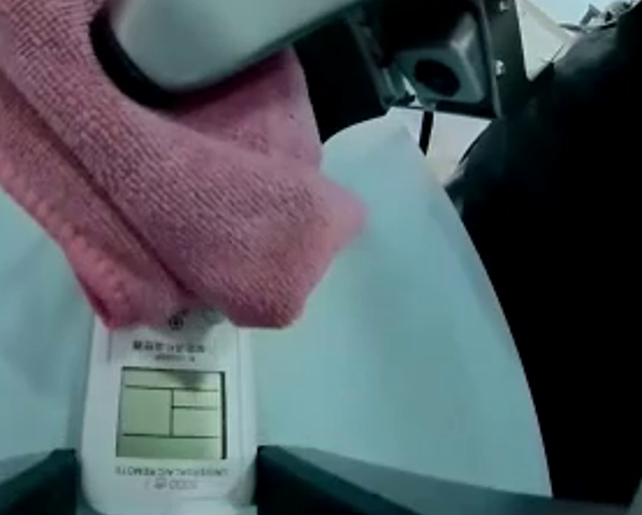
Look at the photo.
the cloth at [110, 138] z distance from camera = 2.5 inches
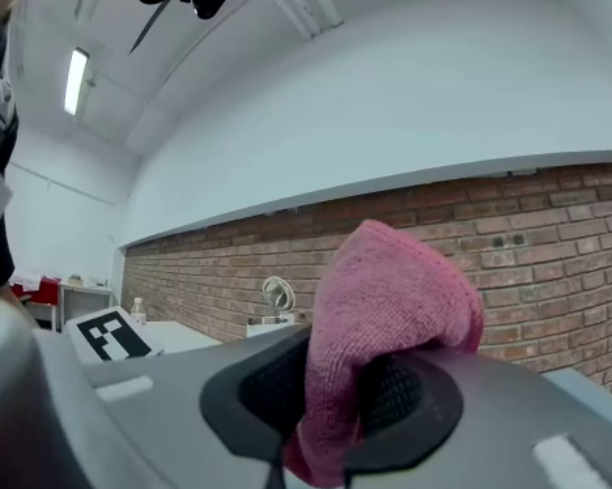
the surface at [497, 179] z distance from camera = 17.9 inches
